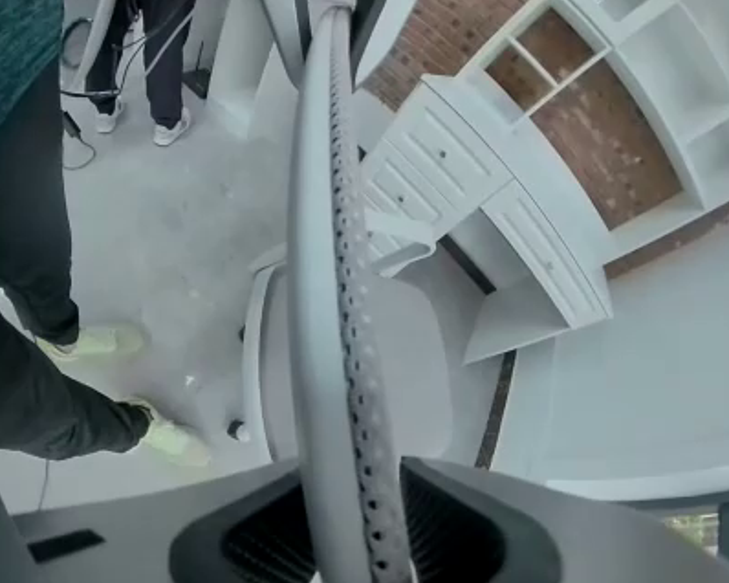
How far away from the viewer does the spot at pixel x=588, y=349 sit?
(A) 53.3 cm (B) 111.2 cm
B
Distance between the spot at pixel x=588, y=349 and the spot at pixel x=460, y=228 please
(A) 98.8 cm (B) 153.4 cm
A
I'd like the distance from the camera to the spot at pixel x=555, y=136.
(A) 55.3 cm (B) 14.7 cm (C) 28.5 cm (D) 107.1 cm
D
When you look at this photo, can you tell me which of the two, the spot at pixel x=544, y=200 or the spot at pixel x=449, y=283, is positioned farther away from the camera that took it?
(A) the spot at pixel x=544, y=200 (B) the spot at pixel x=449, y=283
B
